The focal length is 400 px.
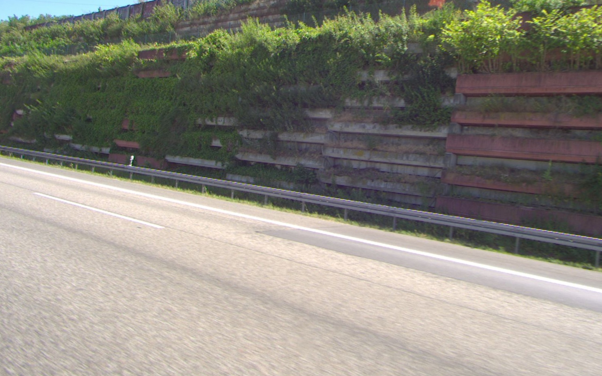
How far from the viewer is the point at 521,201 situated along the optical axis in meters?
14.0

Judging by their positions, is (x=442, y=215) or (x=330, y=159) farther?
(x=330, y=159)

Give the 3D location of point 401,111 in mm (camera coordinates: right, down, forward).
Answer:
(4538, -3317, 17526)

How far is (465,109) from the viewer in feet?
51.6

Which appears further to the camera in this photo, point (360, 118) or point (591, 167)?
point (360, 118)

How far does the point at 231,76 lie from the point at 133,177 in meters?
8.62

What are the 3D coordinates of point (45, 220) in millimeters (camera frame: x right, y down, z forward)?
(-5116, 617, 8523)

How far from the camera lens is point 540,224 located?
43.5 feet

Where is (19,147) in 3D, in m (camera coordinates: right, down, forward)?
(-24.74, -3.48, 37.44)

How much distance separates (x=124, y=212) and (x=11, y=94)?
4040 centimetres

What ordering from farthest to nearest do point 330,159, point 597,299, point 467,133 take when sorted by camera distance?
point 330,159 → point 467,133 → point 597,299

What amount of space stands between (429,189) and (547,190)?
4230 mm

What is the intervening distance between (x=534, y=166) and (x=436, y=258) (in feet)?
28.1

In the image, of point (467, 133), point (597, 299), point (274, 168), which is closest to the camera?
point (597, 299)

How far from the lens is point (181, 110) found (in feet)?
84.5

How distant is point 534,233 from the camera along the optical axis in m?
10.9

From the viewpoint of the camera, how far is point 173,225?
9538 mm

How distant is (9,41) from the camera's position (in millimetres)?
58572

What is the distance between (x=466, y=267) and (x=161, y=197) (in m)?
11.7

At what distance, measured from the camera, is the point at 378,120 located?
1789 centimetres

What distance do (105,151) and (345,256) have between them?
89.0ft

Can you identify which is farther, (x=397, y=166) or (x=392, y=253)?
(x=397, y=166)

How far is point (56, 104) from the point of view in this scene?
118 ft
